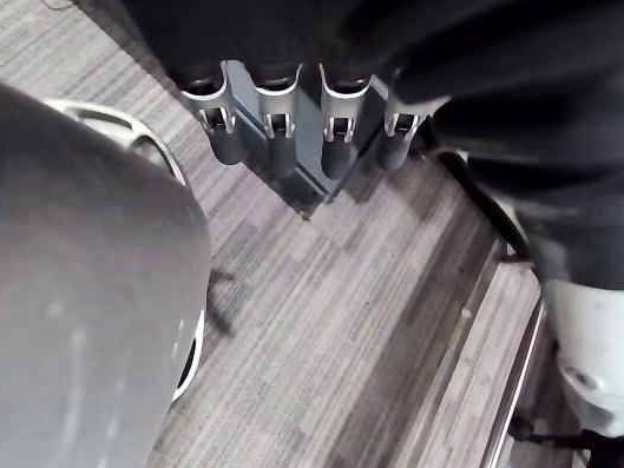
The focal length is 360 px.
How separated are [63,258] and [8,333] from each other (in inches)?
0.80

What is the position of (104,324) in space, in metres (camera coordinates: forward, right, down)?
(0.104, -0.060, 0.026)

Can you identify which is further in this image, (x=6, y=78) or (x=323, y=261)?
(x=323, y=261)

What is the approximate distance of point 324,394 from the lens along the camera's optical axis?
0.692m

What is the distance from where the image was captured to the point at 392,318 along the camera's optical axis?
796mm

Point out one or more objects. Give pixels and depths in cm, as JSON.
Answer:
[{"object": "grey floor", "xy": [323, 349], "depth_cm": 70.4}]

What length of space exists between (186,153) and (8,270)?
592 mm

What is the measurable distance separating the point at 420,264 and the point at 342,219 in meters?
0.240

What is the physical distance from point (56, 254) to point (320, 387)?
2.210ft

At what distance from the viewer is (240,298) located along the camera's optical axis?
2.100ft

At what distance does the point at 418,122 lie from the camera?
0.132 m

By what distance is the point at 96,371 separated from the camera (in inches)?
3.99

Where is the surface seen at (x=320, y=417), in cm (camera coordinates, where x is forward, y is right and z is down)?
(67.9, 1.7, 35.8)

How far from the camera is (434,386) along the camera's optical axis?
2.711 feet

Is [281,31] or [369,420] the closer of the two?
[281,31]

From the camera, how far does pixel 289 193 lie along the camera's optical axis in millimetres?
716

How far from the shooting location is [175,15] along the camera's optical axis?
7.6cm

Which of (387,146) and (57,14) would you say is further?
(57,14)
